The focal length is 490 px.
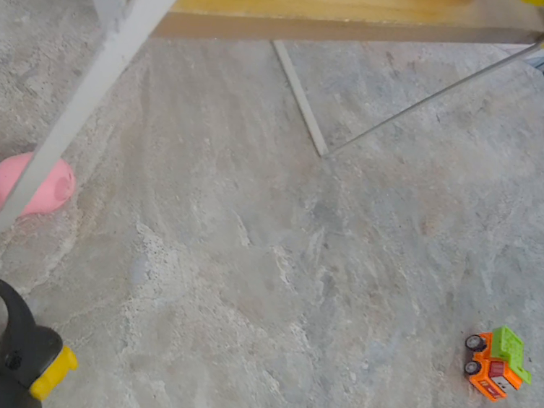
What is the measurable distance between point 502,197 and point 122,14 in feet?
1.88

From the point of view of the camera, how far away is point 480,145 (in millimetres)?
635

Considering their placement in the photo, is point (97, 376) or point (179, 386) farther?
point (179, 386)

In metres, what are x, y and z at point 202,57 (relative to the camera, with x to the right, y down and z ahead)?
(-0.057, -0.106, 0.377)

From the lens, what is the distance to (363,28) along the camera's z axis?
0.662ft

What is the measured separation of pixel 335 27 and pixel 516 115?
0.61m

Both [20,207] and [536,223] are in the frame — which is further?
[536,223]

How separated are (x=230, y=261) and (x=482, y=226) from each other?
0.33m

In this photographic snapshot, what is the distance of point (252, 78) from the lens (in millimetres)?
410

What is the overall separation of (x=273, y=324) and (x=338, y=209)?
123 mm

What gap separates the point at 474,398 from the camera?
17.91 inches

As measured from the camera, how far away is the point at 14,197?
0.19 meters

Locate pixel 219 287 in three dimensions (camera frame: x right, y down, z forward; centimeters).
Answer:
(-3.6, 5.0, 31.4)

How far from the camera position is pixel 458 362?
45.7 centimetres

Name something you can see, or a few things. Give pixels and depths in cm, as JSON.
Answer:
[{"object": "green-and-orange car", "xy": [496, 365], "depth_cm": 45.0}]

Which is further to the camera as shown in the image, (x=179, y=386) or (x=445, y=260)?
(x=445, y=260)

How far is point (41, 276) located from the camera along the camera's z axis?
233mm

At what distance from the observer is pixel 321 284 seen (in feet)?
1.24
